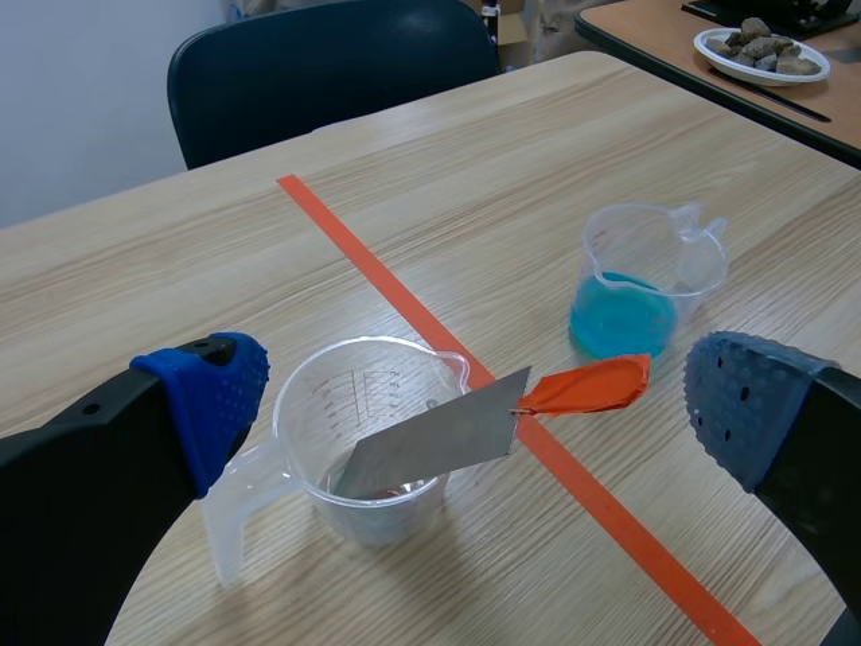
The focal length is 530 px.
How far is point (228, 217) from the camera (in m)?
0.487
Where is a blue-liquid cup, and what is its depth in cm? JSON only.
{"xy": [653, 265], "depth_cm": 40.7}
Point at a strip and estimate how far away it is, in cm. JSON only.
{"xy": [643, 548], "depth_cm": 30.3}
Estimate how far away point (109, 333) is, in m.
0.392
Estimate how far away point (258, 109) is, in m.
0.609
